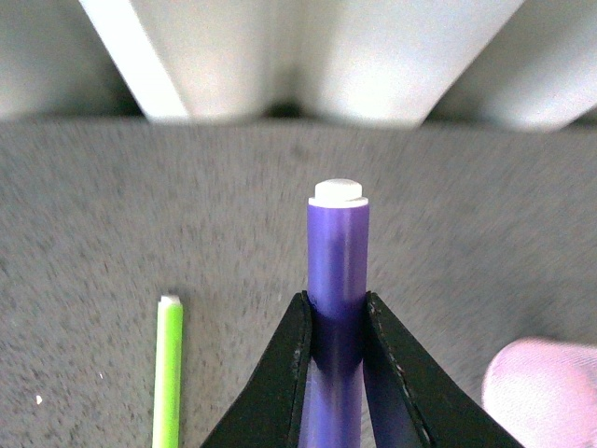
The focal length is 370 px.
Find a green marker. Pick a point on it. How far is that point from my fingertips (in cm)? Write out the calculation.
Where the fingertips would meet: at (330, 308), depth ≈ 10.2 cm
Green marker: at (169, 347), depth ≈ 22.4 cm
Forward = object depth - fingertip depth = 22.4 - 10.2 = 12.2 cm
Right of the fingertips ≈ -8.7 cm
Down from the fingertips ≈ 5.0 cm
Total distance = sqrt(forward^2 + right^2 + down^2) = sqrt(12.2^2 + (-8.7)^2 + 5.0^2) = 15.8 cm
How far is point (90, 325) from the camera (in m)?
0.235
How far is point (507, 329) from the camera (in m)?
0.259
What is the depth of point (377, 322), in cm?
8.6
